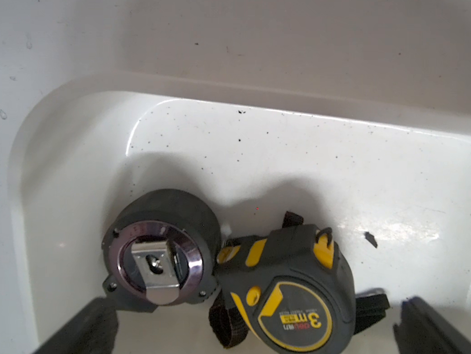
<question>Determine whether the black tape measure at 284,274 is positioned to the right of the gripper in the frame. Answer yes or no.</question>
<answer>Yes</answer>
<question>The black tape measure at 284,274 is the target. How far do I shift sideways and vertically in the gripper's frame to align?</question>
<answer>Right 1.2 centimetres, down 2.8 centimetres</answer>
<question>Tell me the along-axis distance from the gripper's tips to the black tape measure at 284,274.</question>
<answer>Approximately 3.6 centimetres</answer>
